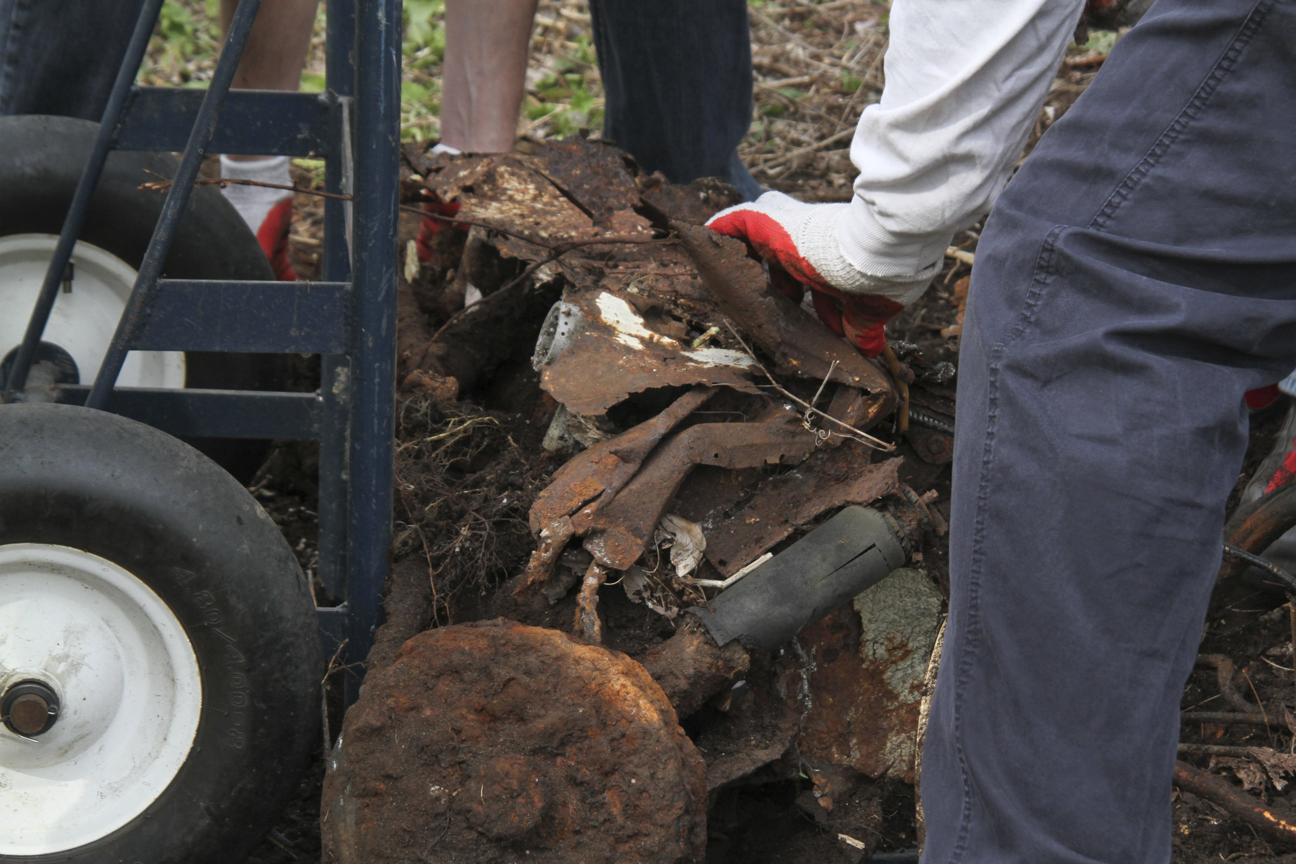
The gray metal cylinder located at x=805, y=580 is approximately 2 in in width.
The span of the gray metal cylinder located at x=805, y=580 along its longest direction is 6 in.
